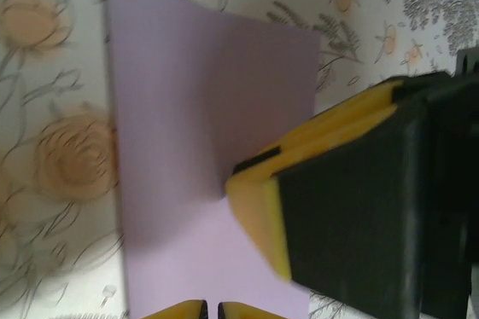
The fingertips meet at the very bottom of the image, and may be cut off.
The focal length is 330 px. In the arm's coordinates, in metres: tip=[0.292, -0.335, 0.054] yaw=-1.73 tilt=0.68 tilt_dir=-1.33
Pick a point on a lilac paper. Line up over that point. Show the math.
Lilac paper: pixel (212, 84)
Going straight down, the gripper lands at: (154, 271)
Offset right in the picture: about 0.027 m
Offset up in the picture: about 0.067 m
Picture right, in the arm's axes = (cos(yaw), sin(yaw)) = (cos(-1.73), sin(-1.73)) = (-0.159, -0.987)
Picture up, in the arm's axes = (-sin(yaw), cos(yaw)) = (0.987, -0.159)
Move = offset right * picture right + offset up * picture up = 0.027 * (-0.159, -0.987) + 0.067 * (0.987, -0.159) = (0.062, -0.037) m
New position = tip + move = (0.292, -0.335) + (0.062, -0.037) = (0.354, -0.372) m
Distance to move = sqrt(0.062^2 + (-0.037)^2) = 0.072 m
Lined up before the move (within 0.02 m)? 0.072 >= 0.02, so no
